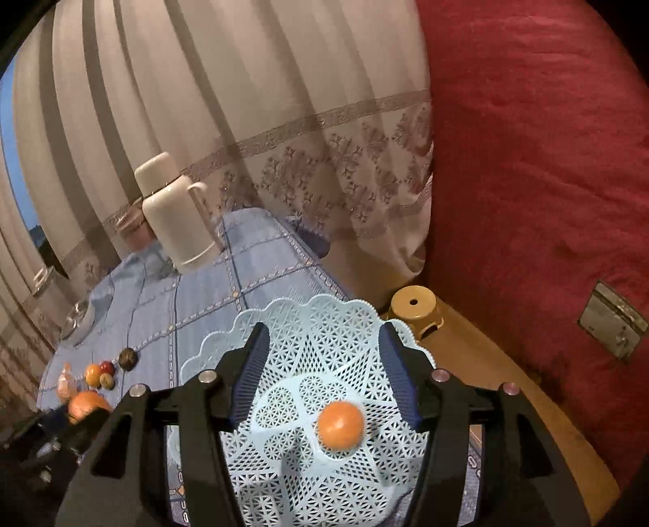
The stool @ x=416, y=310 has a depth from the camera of 95.9 cm.
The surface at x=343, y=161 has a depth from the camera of 70.3 cm.
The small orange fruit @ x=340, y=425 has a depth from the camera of 15.5 cm.
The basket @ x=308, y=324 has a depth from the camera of 24.4 cm.
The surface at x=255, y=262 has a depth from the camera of 41.9 cm.
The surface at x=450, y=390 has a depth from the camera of 6.6 cm.
